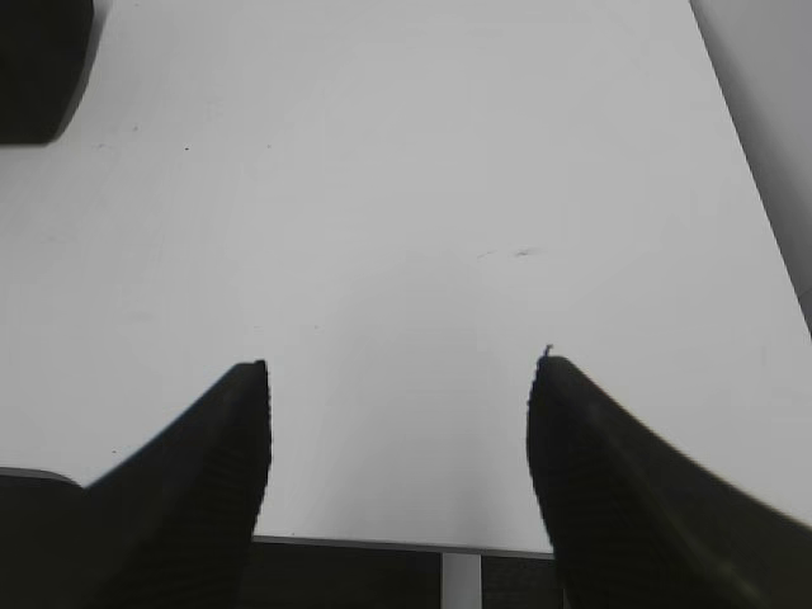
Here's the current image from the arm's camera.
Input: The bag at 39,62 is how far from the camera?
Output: It's roughly 39.1 cm from the lens.
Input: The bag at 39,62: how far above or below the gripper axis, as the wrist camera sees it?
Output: A correction of 3.6 cm up.
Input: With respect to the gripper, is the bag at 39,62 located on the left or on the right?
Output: Going by the photo, left.
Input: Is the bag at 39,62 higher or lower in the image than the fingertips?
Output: The bag at 39,62 is higher in the image.
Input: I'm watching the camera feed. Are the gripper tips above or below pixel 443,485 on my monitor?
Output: The gripper tips appear above pixel 443,485 in the frame.
